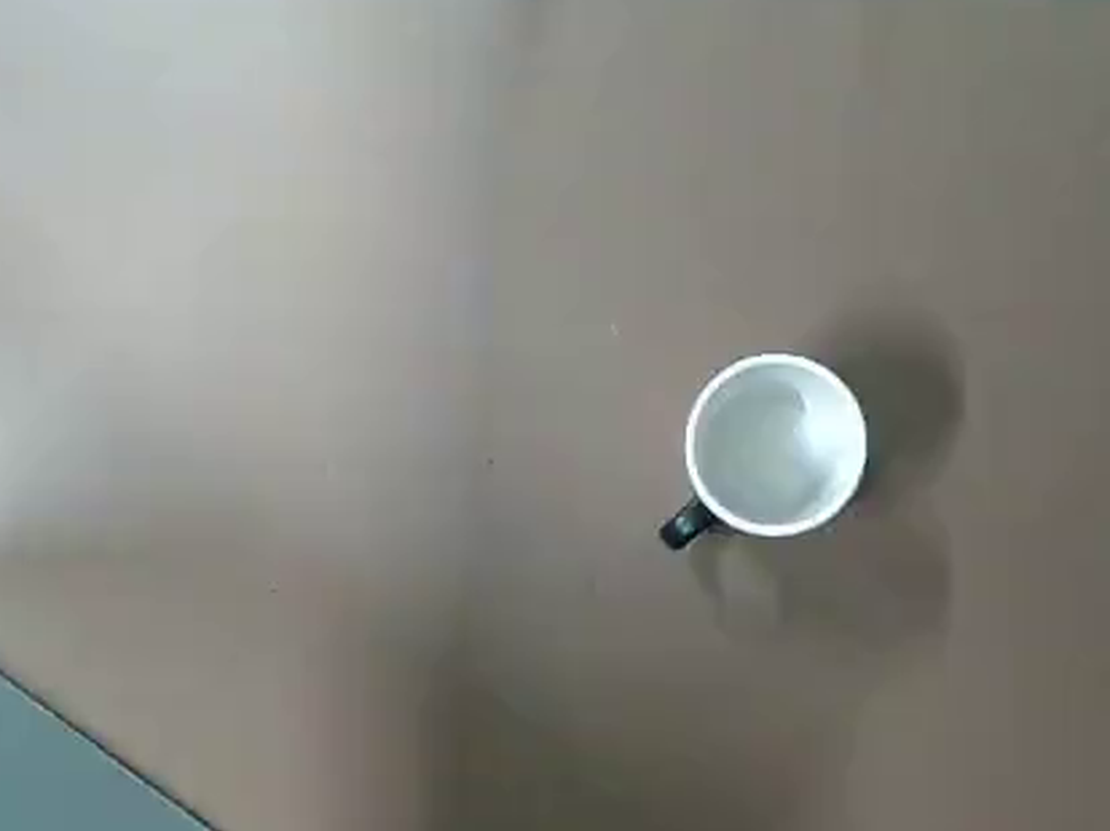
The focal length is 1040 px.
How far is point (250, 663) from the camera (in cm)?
63.1
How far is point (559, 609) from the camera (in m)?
0.630
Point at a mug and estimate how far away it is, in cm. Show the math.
Position in the image: (776, 440)
Edge pixels: (762, 355), (762, 534)
Size in the image = 534 - 355 = 179 px
True size ≈ 9.9 cm
Depth = focal length * true size / size in the image = 1040 * 9.9 / 179 = 57.5 cm
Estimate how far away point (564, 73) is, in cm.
61.8
